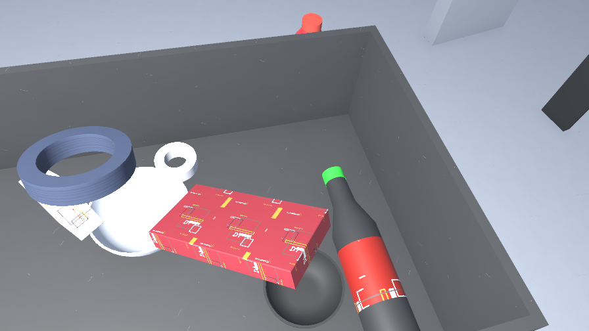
**Question:** Compute the depth of the spot at (281,194) in camera coordinates. Give it in cm.
**Answer:** Its depth is about 58.5 centimetres.

**Question:** Can you tell how much farther the camera is from the spot at (167,112) than from the box seen at (244,233) (cm)?
**Answer:** by 14.6 centimetres

**Question:** Is the spot at (248,154) nearer to the camera than the bottle seen at (366,262), or the other way round?
**Answer:** The bottle seen at (366,262) is the nearer one.

**Question:** Which sits in front relative to the camera, the spot at (306,87) or the spot at (156,78)?
**Answer:** The spot at (156,78), I think.

**Question:** What distance separates the spot at (158,211) from the camera (cm)?
**Answer:** Its depth is about 55.1 centimetres.

